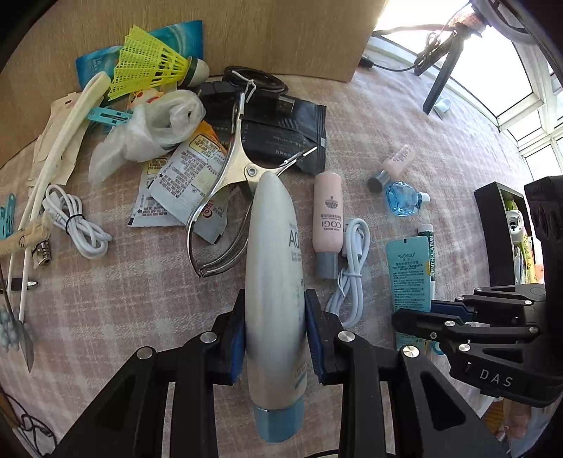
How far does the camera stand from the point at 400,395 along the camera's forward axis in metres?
0.050

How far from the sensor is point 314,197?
145mm

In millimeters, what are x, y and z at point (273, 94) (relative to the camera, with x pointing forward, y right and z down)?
(134, -3, -107)

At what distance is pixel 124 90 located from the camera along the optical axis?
3.81 inches

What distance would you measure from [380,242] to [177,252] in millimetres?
150

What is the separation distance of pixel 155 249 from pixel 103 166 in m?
0.071

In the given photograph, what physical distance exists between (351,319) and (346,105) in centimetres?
20.2

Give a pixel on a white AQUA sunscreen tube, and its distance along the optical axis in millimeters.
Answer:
(274, 282), 83 millimeters

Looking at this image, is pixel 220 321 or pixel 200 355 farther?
pixel 220 321

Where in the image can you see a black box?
(499, 232)

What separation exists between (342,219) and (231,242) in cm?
7.3

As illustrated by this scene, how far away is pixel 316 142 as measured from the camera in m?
0.156

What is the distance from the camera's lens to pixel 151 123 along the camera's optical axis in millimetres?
105

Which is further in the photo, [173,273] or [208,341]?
[173,273]

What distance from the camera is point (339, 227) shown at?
13.3 cm

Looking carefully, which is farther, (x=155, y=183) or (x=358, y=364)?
(x=155, y=183)

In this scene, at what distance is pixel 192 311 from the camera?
120 mm

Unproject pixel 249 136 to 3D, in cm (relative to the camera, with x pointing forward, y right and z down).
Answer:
(13.4, -2.0, -7.0)

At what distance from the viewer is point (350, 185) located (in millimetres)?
164
